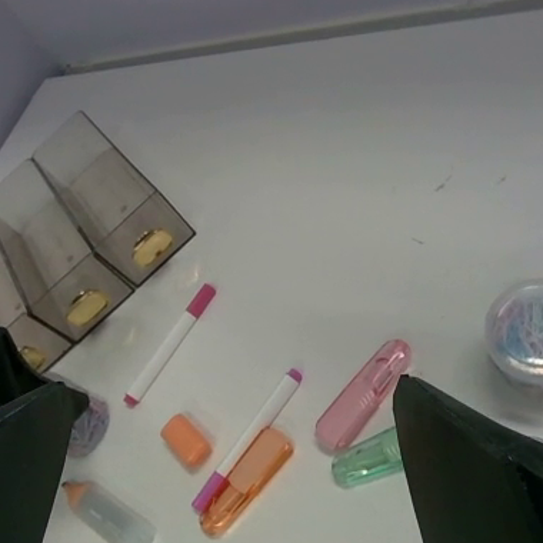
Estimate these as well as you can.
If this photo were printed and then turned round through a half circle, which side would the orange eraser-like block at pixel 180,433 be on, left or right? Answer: right
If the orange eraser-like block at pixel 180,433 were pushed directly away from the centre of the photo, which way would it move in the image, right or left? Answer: left
